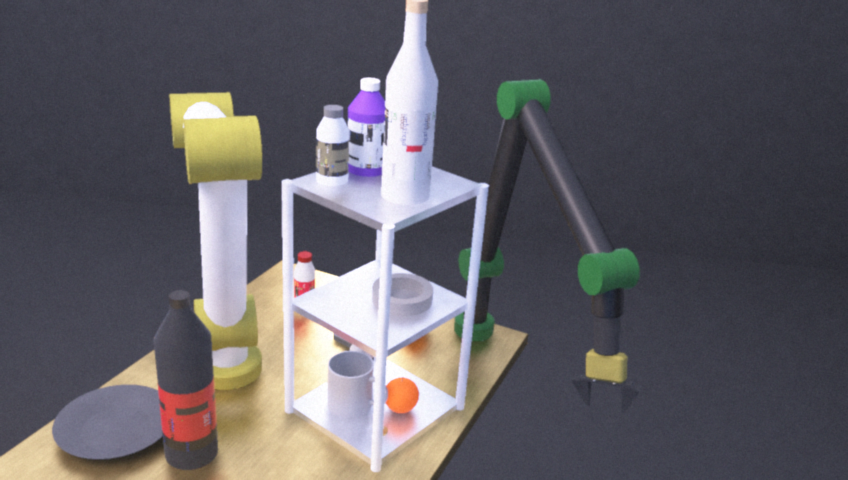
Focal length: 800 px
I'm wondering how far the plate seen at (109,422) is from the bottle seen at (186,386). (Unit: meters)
0.26
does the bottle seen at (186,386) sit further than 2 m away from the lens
No
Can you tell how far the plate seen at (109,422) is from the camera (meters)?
1.42
